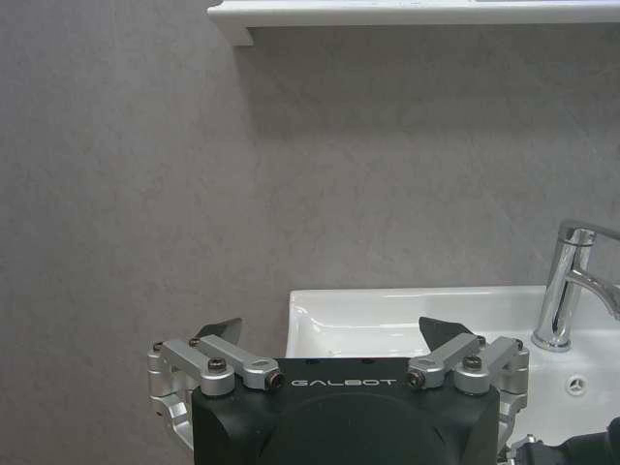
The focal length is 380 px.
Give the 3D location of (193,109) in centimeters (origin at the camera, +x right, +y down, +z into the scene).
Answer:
(-17.2, -18.5, 55.3)

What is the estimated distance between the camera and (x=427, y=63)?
534 millimetres

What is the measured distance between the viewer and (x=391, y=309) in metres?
0.598

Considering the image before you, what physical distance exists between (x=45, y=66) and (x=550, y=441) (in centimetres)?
88.5

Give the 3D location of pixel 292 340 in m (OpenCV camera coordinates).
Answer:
(-0.027, 0.145, 0.536)

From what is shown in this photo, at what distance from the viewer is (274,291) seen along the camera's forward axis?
0.625 meters

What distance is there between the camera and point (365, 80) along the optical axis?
54.1 centimetres

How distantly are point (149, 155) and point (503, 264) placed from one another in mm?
578

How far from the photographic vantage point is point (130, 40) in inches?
20.86

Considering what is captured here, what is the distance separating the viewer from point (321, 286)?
62.2cm

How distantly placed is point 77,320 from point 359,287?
0.480 metres

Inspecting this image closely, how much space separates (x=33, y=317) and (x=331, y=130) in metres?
0.586

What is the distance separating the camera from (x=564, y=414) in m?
0.524

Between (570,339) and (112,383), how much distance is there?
754mm

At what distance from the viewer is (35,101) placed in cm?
55.2

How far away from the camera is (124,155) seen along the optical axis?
57.1 cm

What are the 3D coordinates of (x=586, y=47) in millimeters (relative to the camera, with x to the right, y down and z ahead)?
(384, -265, 529)

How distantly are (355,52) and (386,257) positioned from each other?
30.6 centimetres
